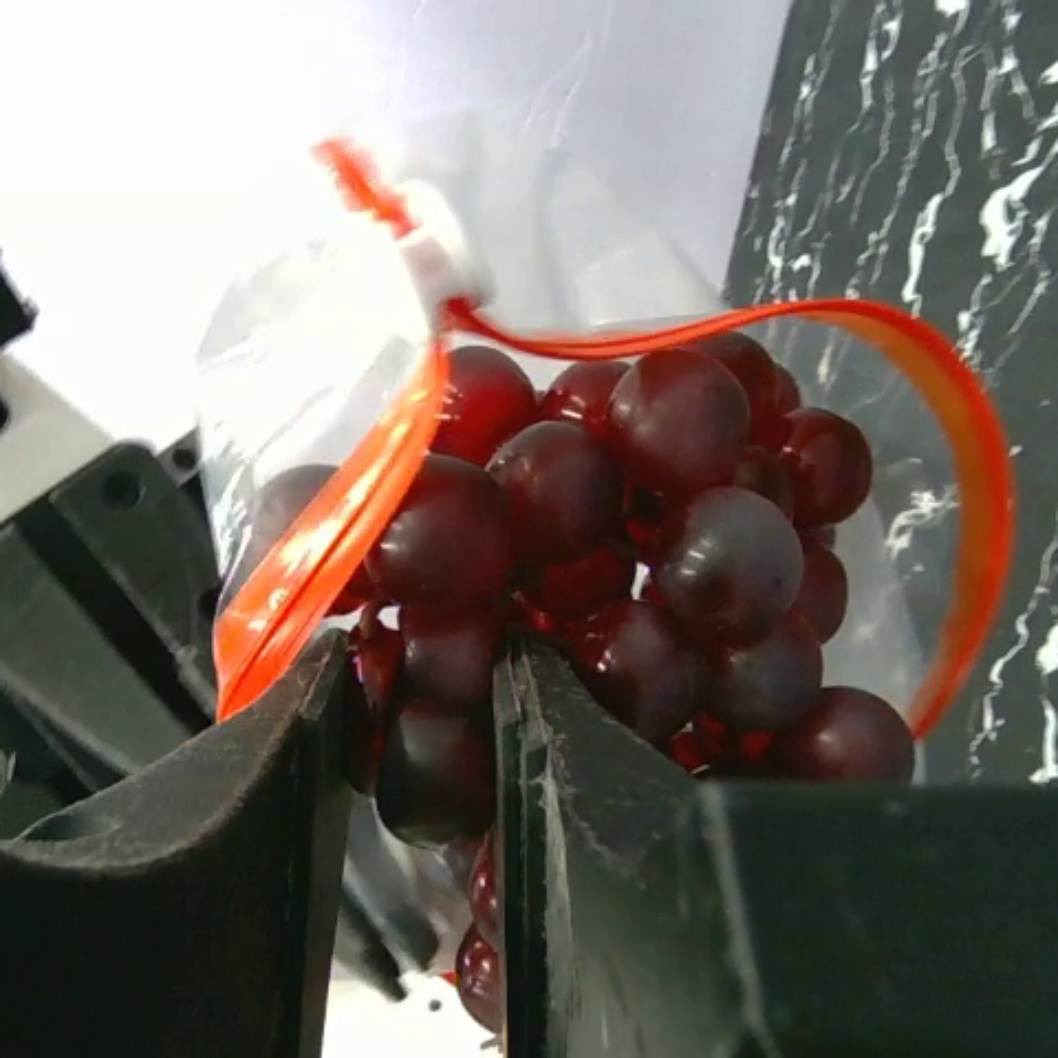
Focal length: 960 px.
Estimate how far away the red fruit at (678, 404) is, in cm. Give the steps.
Actual size ≈ 2.2 cm
Edges: (678, 349), (678, 494)
Size in the image = 494 - 349 = 145 px
Depth = focal length × actual size / size in the image = 960 × 2.2 / 145 = 14.6 cm
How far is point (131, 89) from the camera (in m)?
0.599
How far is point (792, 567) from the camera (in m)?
0.137
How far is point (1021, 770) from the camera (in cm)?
37.0
